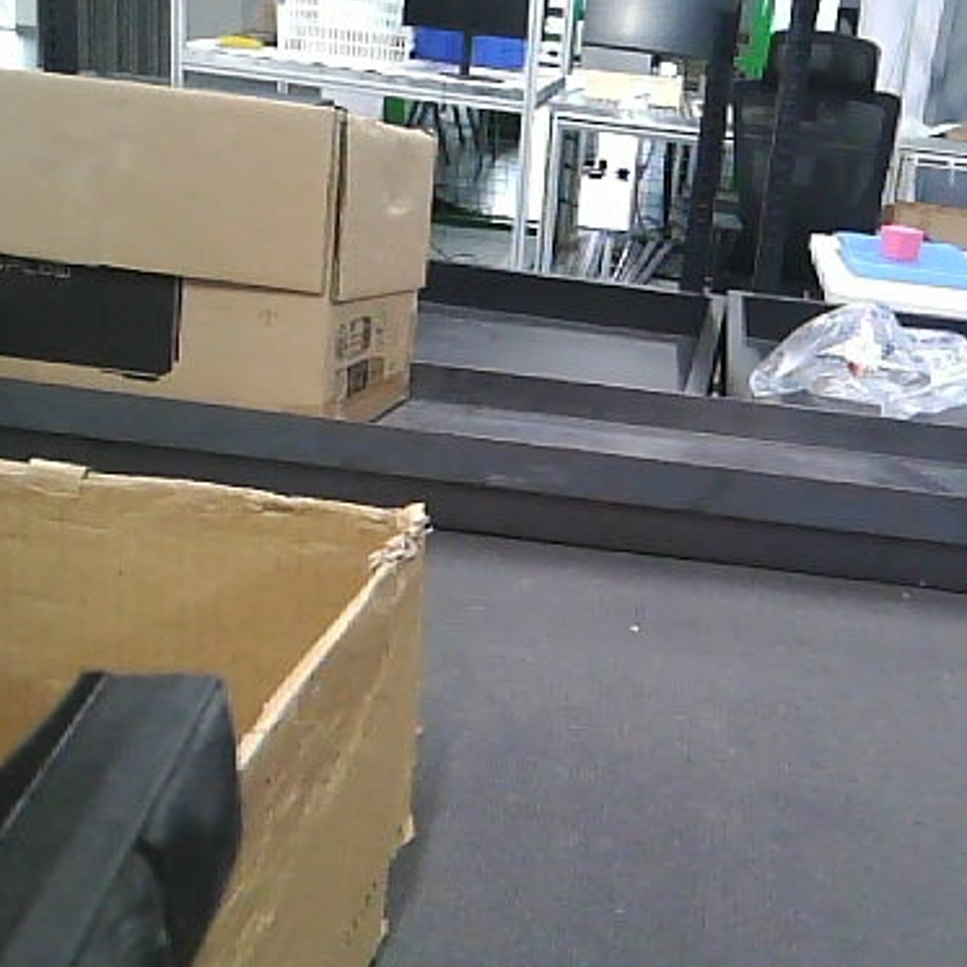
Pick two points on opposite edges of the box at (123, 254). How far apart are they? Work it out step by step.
Actual span: about 21.7 cm
Opposite edges: (108, 387), (143, 86)
Apparent span = sqrt((143 - 108)^2 + (387 - 86)^2) = 303 px
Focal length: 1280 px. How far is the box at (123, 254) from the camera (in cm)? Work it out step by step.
Distance = focal length * actual span / apparent span = 1280 * 21.7 / 303 = 91.7 cm
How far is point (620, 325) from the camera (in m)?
1.83
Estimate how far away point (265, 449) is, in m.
0.91
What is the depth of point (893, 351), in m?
1.65
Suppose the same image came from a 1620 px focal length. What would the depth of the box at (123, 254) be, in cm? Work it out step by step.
Distance = focal length * actual span / apparent span = 1620 * 21.7 / 303 = 116.0 cm
